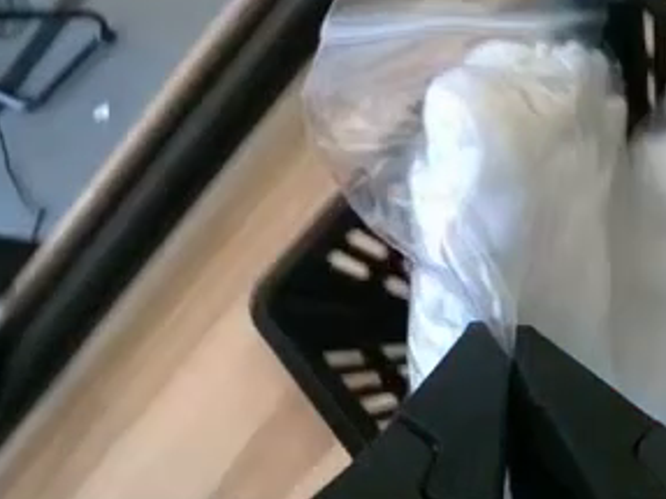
How much larger is the depth of the point at [272, 467] than that of the point at [634, 38]?
1: 17.1 cm
2: 8.0 cm
3: 11.7 cm
4: 5.5 cm
2

Does the point at [154, 172] or the point at [353, 247] sit farther from the camera?
1: the point at [353, 247]
2: the point at [154, 172]
2

Distance of the point at [172, 467] from the lens?
1: 5.8 cm
2: 51.7 cm
3: 12.0 cm
4: 24.9 cm
4

Need to know the nearer one: the point at [407, 414] or the point at [300, 263].
1: the point at [407, 414]
2: the point at [300, 263]
1

What is the true 3D distance from the point at [407, 414] to the point at [634, 38]?
1: 11.1 cm
2: 22.6 cm
1

